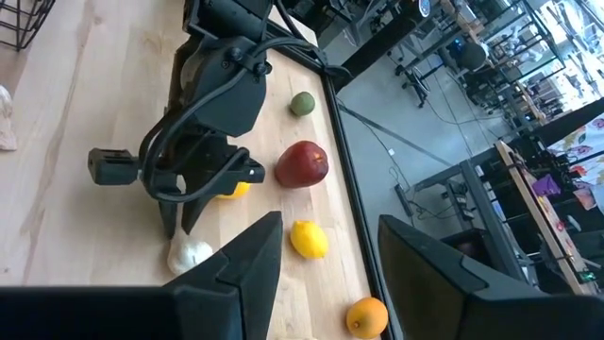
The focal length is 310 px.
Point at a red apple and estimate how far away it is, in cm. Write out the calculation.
Location: (303, 166)
Opposite edges: (276, 164), (327, 164)
Span in pixels = 327 - 276 = 51 px
Physical span ≈ 8.6 cm
Distance from the camera = focal length · physical span / span in pixels = 310 · 8.6 / 51 = 52.3 cm
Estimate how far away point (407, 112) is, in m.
3.834
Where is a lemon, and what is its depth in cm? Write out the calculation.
Location: (307, 236)
Opposite edges: (309, 221), (309, 258)
Span in pixels = 258 - 221 = 37 px
Physical span ≈ 5.6 cm
Distance from the camera = focal length · physical span / span in pixels = 310 · 5.6 / 37 = 46.9 cm
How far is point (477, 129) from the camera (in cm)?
491.8
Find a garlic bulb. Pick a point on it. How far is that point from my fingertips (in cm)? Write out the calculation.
Where the fingertips would meet: pixel (333, 223), depth ≈ 10.9 cm
Garlic bulb: pixel (7, 135), depth ≈ 29.0 cm
Ahead = object depth - fingertip depth = 29.0 - 10.9 = 18.1 cm
Right of the fingertips ≈ -29.5 cm
Down from the fingertips ≈ -5.3 cm
Straight-line distance = √(ahead² + right² + down²) = √(18.1² + (-29.5)² + (-5.3)²) = 35.0 cm
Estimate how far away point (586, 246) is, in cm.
250.6
